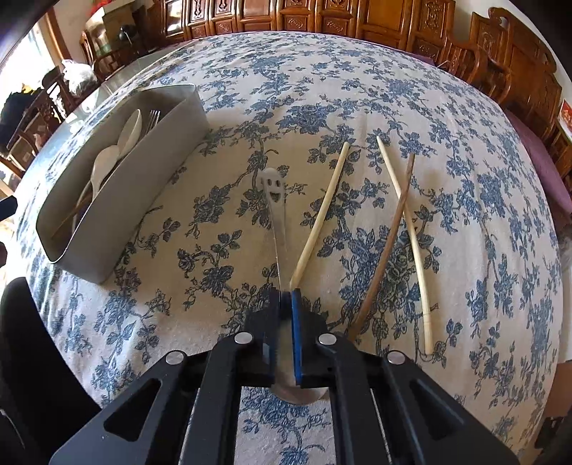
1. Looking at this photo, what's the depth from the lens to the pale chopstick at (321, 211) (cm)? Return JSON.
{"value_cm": 15.8}
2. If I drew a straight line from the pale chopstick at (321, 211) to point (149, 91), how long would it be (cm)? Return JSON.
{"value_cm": 25.3}
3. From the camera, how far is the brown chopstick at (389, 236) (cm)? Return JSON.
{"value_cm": 14.7}
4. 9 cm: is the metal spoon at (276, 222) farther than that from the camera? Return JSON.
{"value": true}
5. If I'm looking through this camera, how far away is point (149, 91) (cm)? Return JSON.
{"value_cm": 18.5}
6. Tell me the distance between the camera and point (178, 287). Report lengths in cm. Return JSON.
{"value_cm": 14.0}
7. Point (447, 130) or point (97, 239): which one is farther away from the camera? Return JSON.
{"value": "point (447, 130)"}
